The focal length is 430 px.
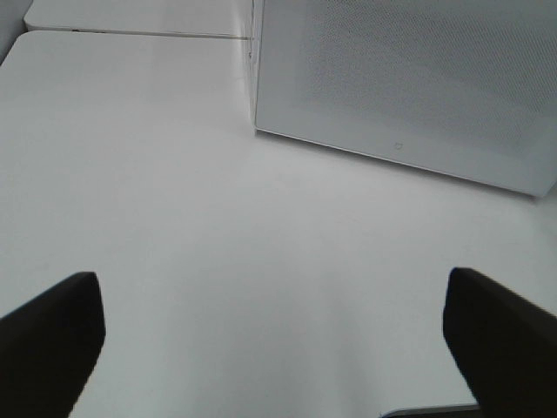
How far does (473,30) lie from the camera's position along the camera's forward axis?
382 millimetres

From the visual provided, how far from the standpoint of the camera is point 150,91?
23.02 inches

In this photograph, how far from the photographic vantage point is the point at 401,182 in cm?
50.0

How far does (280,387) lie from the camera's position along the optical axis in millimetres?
344

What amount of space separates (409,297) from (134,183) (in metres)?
0.309

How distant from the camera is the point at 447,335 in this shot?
0.121 m

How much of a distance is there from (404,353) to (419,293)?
0.205ft

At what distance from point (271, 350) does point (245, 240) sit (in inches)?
4.45

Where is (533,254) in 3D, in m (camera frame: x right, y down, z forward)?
(0.263, 0.066, 0.446)

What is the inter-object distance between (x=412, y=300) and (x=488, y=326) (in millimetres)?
316

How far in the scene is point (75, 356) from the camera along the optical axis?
0.105 metres

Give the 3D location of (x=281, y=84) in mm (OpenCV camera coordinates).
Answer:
(5, -114, 462)

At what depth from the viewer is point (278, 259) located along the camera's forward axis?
0.423 metres

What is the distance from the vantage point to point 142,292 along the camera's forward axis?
0.390 m

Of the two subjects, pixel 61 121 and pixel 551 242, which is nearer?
pixel 551 242

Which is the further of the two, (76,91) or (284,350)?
(76,91)

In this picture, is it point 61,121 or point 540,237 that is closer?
point 540,237
